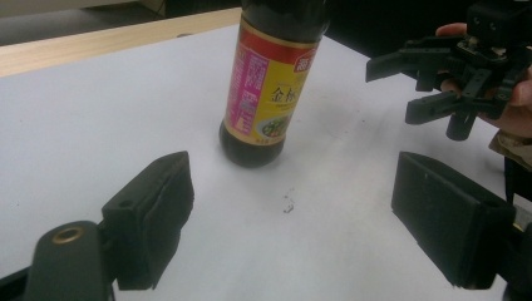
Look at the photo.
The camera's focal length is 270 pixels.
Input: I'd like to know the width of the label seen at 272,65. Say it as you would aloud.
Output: Fifty-five millimetres
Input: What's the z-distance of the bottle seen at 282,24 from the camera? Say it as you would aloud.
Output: One hundred seventy-one millimetres
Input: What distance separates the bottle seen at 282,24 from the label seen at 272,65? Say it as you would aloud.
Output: Twenty-nine millimetres
